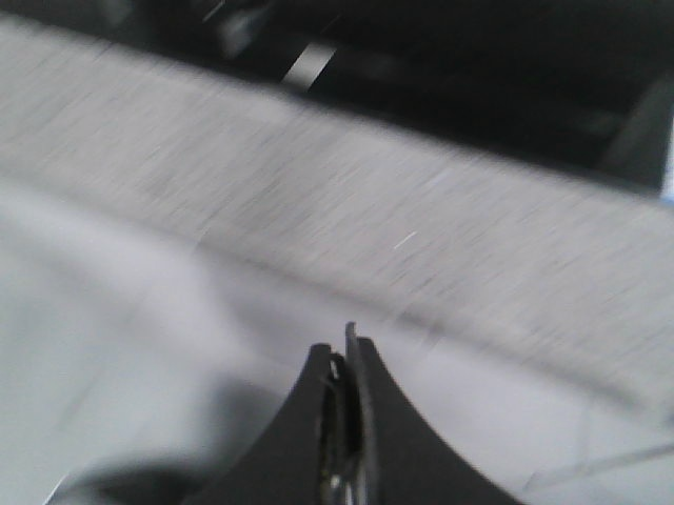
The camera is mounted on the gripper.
**Can you measure point 150,207 to point 375,356? Measure in cm.**
Roughly 20.0 centimetres.

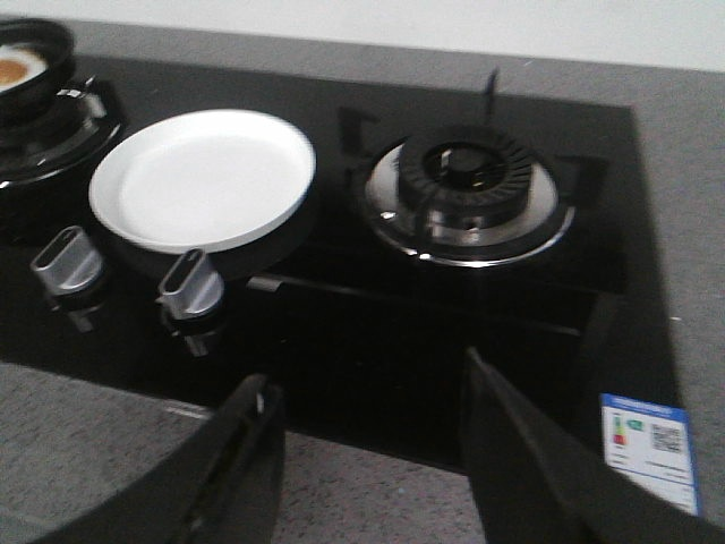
**Can you measure point 599,475 to point 501,66? Measure in cm.**
Roughly 61.1 centimetres.

